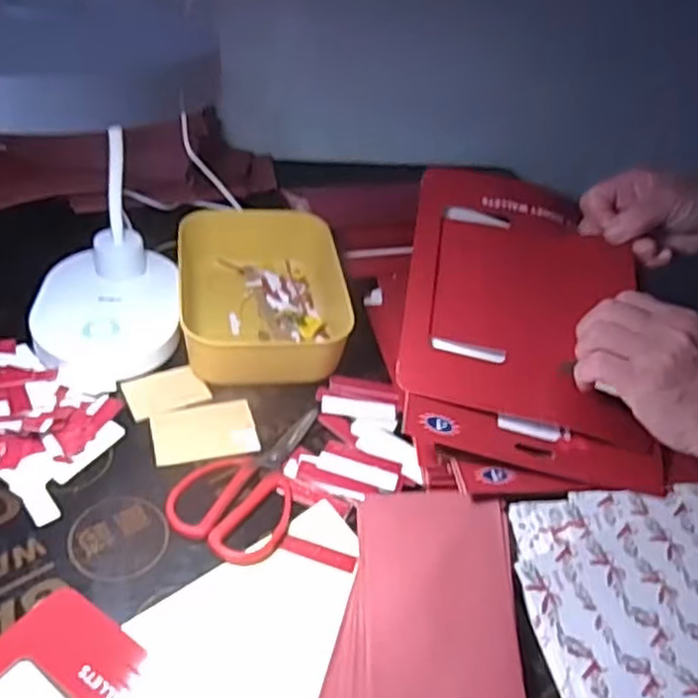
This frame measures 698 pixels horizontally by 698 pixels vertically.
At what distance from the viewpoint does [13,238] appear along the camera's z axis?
69.7 centimetres

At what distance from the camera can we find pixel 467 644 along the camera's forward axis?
0.409 m

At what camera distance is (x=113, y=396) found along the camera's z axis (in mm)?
554

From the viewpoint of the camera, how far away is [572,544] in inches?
18.20

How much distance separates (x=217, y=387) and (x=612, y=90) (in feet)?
2.324

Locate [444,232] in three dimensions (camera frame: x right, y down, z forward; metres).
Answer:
(0.078, -0.094, 0.578)

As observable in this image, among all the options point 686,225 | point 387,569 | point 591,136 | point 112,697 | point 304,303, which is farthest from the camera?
point 591,136

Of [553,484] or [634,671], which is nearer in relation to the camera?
[634,671]

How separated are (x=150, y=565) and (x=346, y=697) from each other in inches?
5.85

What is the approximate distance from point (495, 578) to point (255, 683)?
157 mm

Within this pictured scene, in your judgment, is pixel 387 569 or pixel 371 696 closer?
pixel 371 696

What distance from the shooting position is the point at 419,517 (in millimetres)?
463

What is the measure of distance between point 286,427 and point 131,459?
4.58 inches

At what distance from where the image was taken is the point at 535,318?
1.816 ft

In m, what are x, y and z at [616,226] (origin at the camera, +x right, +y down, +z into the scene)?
(0.214, -0.098, 0.569)

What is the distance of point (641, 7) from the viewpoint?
924mm

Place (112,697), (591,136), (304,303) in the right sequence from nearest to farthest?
(112,697), (304,303), (591,136)

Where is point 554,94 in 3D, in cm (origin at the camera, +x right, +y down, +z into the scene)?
(29.4, -36.5, 101.9)

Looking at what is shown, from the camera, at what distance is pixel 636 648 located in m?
0.418

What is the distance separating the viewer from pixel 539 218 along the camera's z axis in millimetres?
598

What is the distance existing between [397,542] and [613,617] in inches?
5.38

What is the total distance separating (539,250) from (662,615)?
289mm
